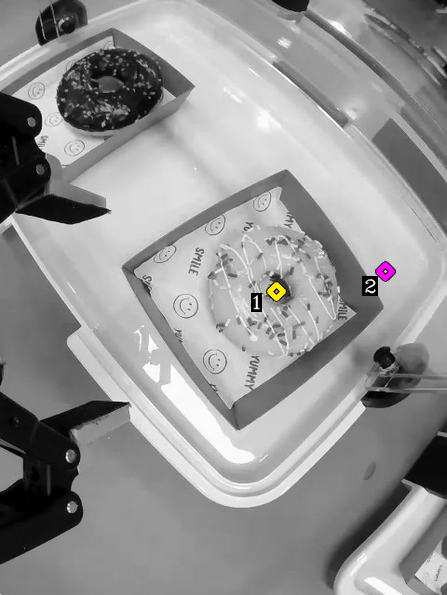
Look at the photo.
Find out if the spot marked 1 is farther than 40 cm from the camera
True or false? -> false
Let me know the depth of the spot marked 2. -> approx. 27.1 cm
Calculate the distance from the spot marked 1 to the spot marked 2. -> approx. 10.8 cm
